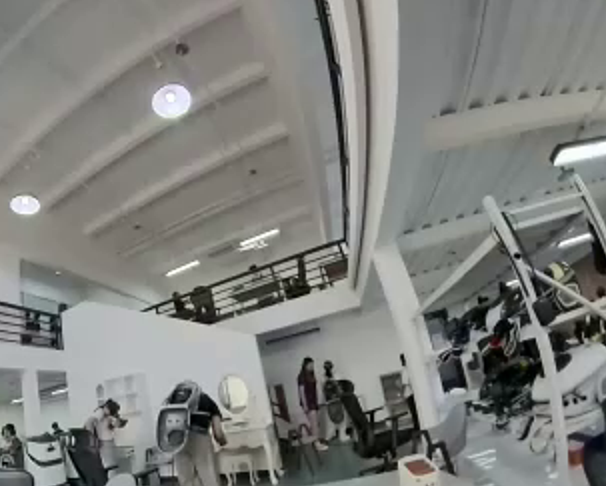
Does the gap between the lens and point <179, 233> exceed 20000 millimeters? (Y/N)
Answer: N
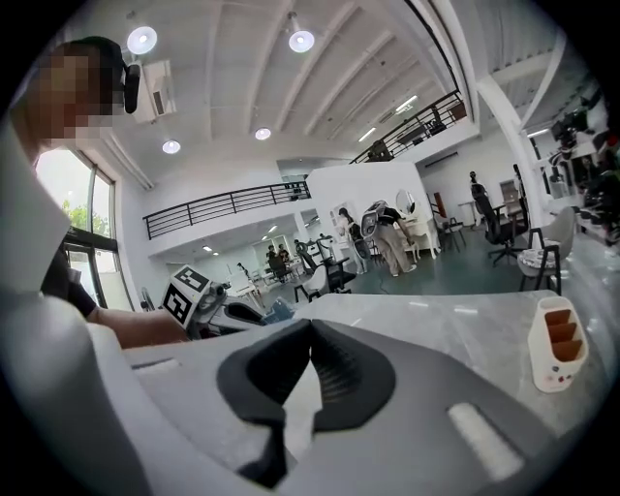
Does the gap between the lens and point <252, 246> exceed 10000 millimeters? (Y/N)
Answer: N
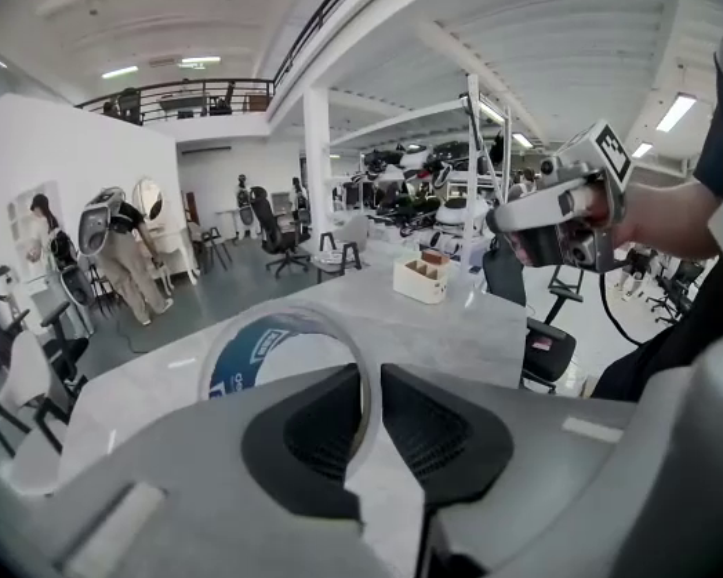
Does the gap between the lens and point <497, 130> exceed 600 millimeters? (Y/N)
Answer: Y
